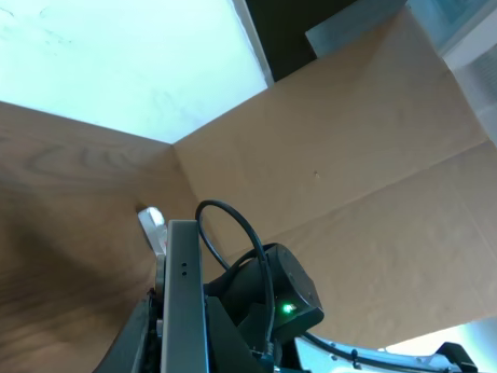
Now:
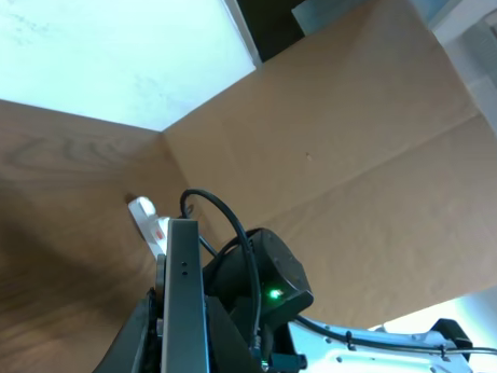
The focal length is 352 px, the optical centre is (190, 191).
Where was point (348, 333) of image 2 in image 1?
[354, 352]
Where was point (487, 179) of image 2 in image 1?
[495, 206]
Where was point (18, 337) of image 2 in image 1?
[29, 337]
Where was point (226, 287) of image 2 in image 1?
[240, 298]
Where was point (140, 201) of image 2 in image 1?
[150, 211]
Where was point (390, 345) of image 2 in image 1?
[395, 366]
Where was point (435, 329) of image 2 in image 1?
[440, 352]
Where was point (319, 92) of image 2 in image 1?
[329, 112]
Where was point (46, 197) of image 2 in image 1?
[61, 203]
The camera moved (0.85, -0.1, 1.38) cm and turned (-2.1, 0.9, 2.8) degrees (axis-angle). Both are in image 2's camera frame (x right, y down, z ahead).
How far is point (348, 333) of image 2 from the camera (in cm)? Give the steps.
In image 1: (354, 352)
Lens distortion: small
With the camera's turn undone = (354, 352) rotated by (2.1, -0.9, -2.8) degrees = (352, 328)
Parallax in y = 328 - 333 = -5 px, too small to triangulate
Estimated depth: about 34.3 cm
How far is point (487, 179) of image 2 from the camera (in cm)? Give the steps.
In image 1: (495, 206)
Lens distortion: too large to triangulate
Estimated depth: about 87.6 cm
